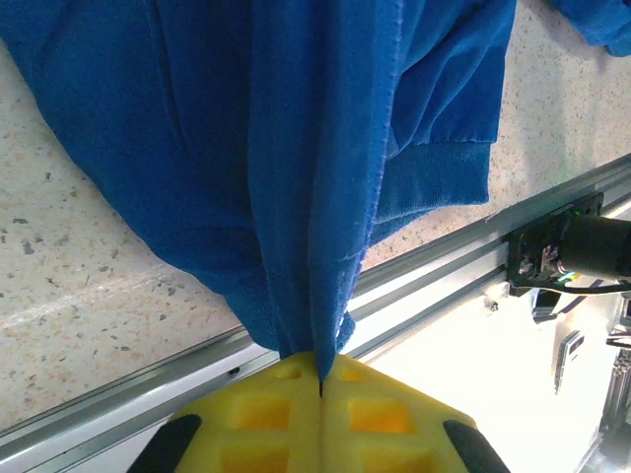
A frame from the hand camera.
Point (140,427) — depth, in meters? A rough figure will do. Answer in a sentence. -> Point (140,427) sits about 0.18m away.
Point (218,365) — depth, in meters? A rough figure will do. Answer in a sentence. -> Point (218,365) sits about 0.20m away.
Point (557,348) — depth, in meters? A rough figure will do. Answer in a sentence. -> Point (557,348) sits about 0.50m away.
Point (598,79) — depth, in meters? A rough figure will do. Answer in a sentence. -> Point (598,79) sits about 0.40m away.
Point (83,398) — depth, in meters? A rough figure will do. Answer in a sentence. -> Point (83,398) sits about 0.16m away.
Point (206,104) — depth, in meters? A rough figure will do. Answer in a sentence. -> Point (206,104) sits about 0.14m away.
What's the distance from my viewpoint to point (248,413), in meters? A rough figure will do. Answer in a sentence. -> It's roughly 0.07m from the lens.
